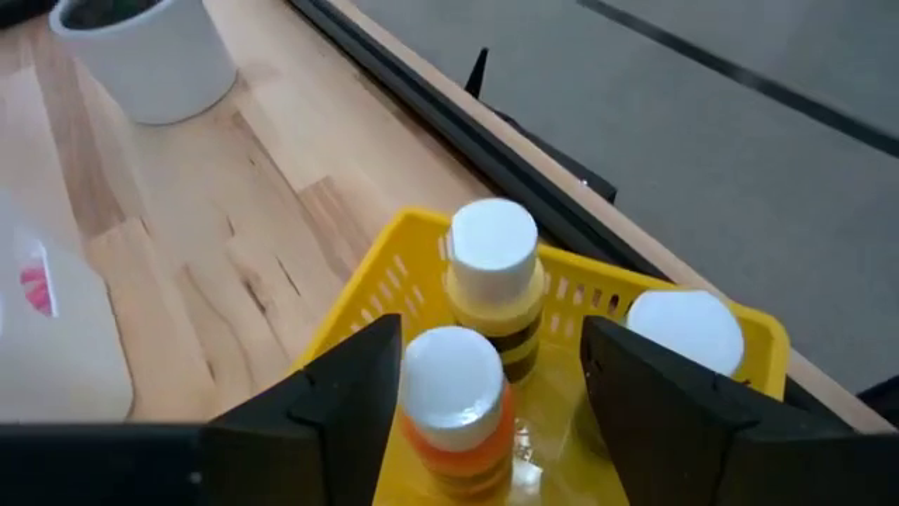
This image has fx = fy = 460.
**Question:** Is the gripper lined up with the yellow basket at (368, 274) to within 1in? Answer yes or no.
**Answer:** No.

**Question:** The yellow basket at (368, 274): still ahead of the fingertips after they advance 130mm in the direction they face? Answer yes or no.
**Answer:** No.

